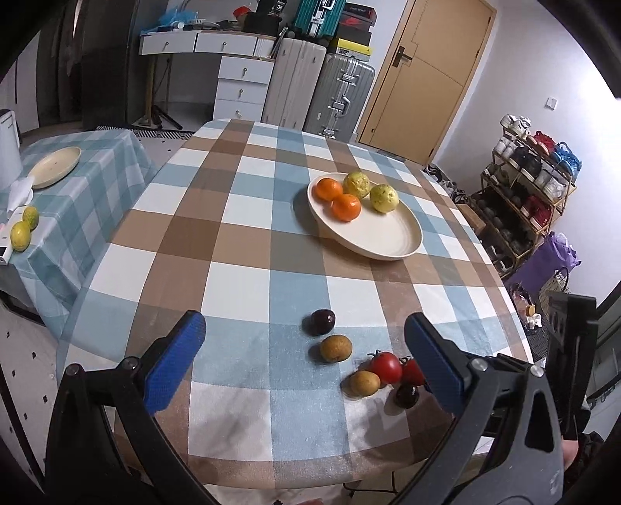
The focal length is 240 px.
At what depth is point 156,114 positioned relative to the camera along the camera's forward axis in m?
1.48

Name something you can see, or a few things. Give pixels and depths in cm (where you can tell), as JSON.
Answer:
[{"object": "shoe rack", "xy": [532, 183]}, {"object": "low side table", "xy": [78, 218]}, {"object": "cream plate", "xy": [388, 241], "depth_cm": 35.5}, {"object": "small plate", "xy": [54, 167]}]

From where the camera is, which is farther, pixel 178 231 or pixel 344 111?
pixel 344 111

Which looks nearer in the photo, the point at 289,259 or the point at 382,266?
the point at 289,259

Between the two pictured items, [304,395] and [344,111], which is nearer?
[304,395]

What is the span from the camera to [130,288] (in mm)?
191

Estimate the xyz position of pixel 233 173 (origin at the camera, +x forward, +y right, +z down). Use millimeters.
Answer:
(377, -118, -118)

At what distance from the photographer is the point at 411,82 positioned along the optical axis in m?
1.69

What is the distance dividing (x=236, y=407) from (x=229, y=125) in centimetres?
58.3

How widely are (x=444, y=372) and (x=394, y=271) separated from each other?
26.0cm

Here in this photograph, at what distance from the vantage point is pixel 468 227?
0.51m

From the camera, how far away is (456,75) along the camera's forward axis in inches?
61.54

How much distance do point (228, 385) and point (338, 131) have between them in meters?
1.69

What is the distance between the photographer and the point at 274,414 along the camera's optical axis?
157 mm

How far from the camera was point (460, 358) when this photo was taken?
0.07m

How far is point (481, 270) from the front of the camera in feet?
1.29

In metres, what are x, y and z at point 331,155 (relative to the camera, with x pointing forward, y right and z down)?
(0.539, 0.064, -0.209)

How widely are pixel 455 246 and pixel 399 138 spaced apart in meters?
2.13
